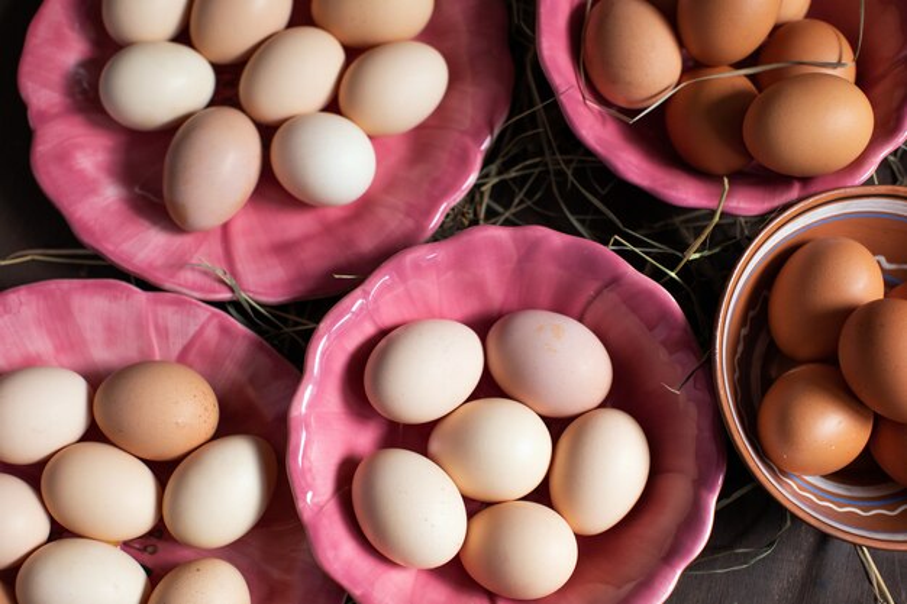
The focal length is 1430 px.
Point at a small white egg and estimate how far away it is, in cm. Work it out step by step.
Pixel: (155, 84)
Edge pixels: (99, 93), (213, 76)
Size in the image = √((213 - 99)² + (93 - 76)²) = 115 px
Physical size ≈ 5.3 cm
Distance from the camera = focal length · physical size / size in the image = 1430 · 5.3 / 115 = 65.9 cm
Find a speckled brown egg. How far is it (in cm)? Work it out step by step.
Pixel: (820, 296)
Edge pixels: (781, 351), (858, 242)
Size in the image = √((858 - 781)² + (351 - 242)²) = 133 px
Physical size ≈ 5.6 cm
Distance from the camera = focal length · physical size / size in the image = 1430 · 5.6 / 133 = 60.2 cm
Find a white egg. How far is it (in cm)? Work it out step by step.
Pixel: (599, 470)
Edge pixels: (578, 533), (617, 409)
Size in the image = √((617 - 578)² + (533 - 409)²) = 130 px
Physical size ≈ 5.5 cm
Distance from the camera = focal length · physical size / size in the image = 1430 · 5.5 / 130 = 60.5 cm
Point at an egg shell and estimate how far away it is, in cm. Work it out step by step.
Pixel: (809, 125)
Edge pixels: (744, 136), (872, 113)
Size in the image = √((872 - 744)² + (136 - 113)²) = 130 px
Physical size ≈ 5.6 cm
Distance from the camera = focal length · physical size / size in the image = 1430 · 5.6 / 130 = 61.6 cm
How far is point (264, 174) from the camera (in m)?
0.68
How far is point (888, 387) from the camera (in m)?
0.58
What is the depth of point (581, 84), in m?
0.64
